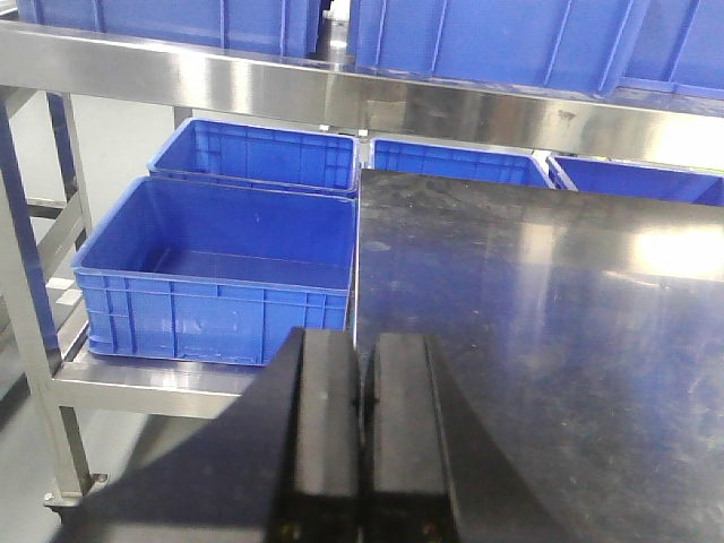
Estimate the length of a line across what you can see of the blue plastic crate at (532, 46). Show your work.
Physical size ≈ 31.5 cm
Edge pixels: (352, 46), (632, 46)
Apparent size = 632 − 352 = 280 px
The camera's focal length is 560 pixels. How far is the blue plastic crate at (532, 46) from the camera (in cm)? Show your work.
Depth = focal length × physical size ÷ apparent size = 560 × 31.5 ÷ 280 = 63.0 cm
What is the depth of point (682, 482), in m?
0.319
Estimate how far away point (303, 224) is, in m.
1.157
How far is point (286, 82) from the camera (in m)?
0.595
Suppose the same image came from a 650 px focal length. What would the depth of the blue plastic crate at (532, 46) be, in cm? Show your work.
Depth = focal length × physical size ÷ apparent size = 650 × 31.5 ÷ 280 = 73.1 cm
